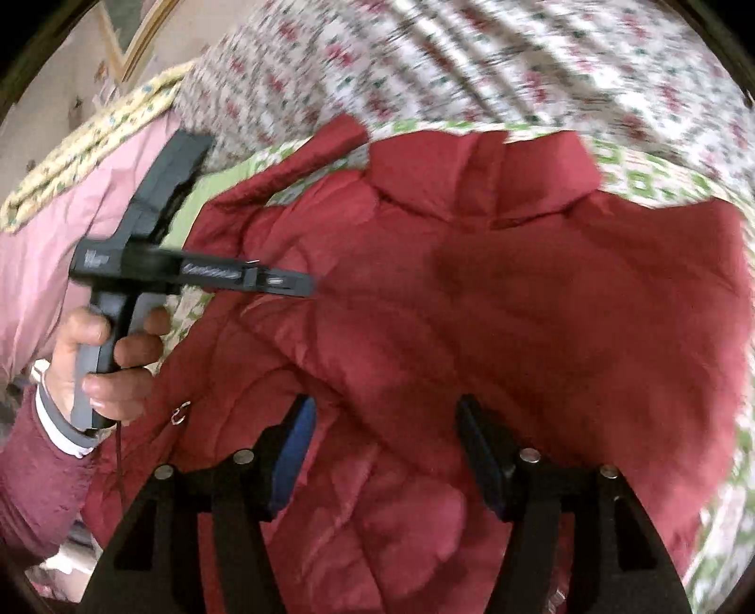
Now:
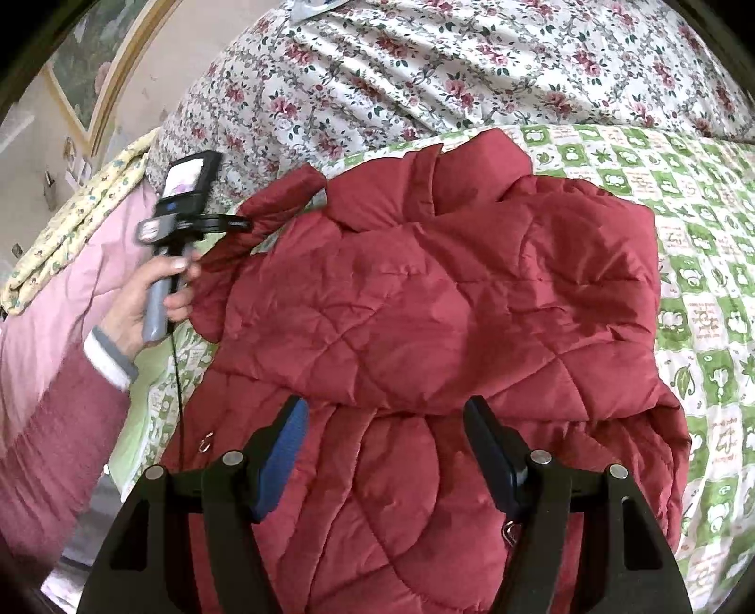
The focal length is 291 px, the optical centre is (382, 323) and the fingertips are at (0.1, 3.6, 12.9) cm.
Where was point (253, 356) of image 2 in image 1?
[255, 320]
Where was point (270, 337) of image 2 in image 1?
[279, 304]
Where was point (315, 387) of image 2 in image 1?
[324, 376]
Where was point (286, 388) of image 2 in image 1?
[286, 368]
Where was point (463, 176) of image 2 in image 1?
[530, 173]
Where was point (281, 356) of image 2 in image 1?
[288, 329]
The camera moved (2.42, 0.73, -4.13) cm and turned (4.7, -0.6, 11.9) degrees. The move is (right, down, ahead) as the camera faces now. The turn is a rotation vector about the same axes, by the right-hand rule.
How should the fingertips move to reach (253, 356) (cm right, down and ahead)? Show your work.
Match in image 1: (255, 320)
Lens distortion: too large to triangulate
Estimated depth ≈ 26.1 cm
Right of the camera ≈ -12.5 cm
Down from the camera ≈ 3.2 cm
From the fingertips = (right, down, depth) − fingertips = (-12.5, 3.2, 26.1) − (0.1, 3.6, 12.9) = (-12.6, -0.4, 13.2) cm
Between the fingers? no
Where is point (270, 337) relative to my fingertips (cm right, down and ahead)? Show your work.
Match in image 1: (279, 304)
Lens distortion: too large to triangulate
Estimated depth ≈ 25.5 cm
Right of the camera ≈ -10.3 cm
Down from the camera ≈ 1.2 cm
From the fingertips = (right, down, depth) − fingertips = (-10.3, 1.2, 25.5) − (0.1, 3.6, 12.9) = (-10.4, -2.4, 12.6) cm
Between the fingers? no
